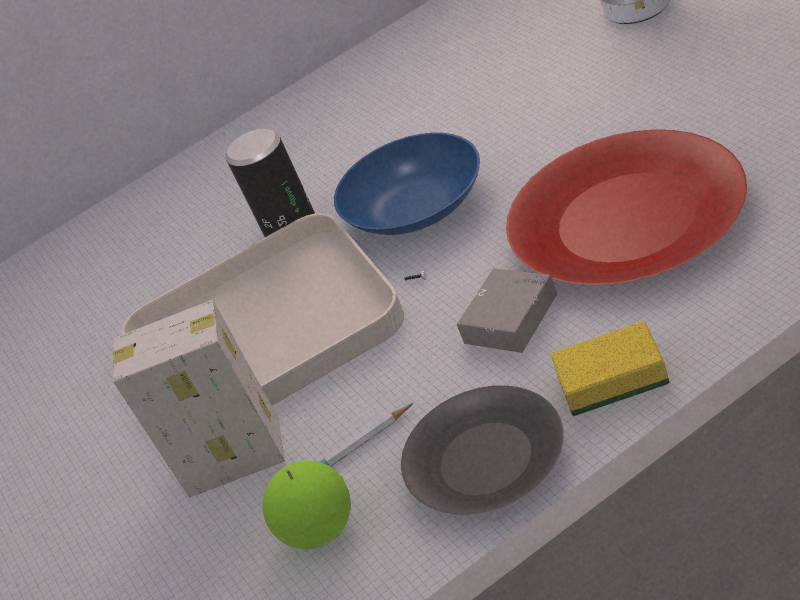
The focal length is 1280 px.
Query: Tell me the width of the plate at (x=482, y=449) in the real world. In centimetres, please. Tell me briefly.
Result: Looks like 14.7 centimeters.
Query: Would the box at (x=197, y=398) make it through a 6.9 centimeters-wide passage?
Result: no
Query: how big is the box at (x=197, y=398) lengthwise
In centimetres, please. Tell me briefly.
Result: 17.2 centimeters, roughly.
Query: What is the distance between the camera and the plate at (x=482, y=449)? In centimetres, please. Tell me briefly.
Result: Estimated at 113.8 centimeters.
